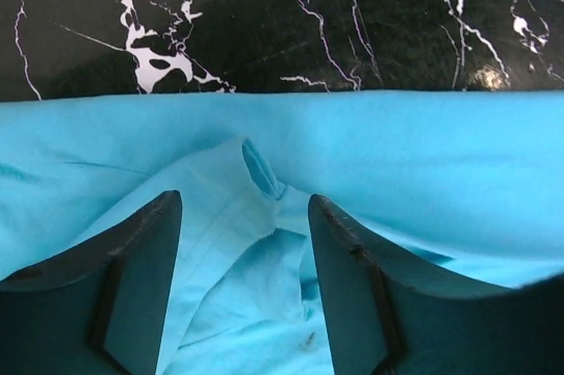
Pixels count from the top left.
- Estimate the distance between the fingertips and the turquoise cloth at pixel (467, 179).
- 11.5cm.
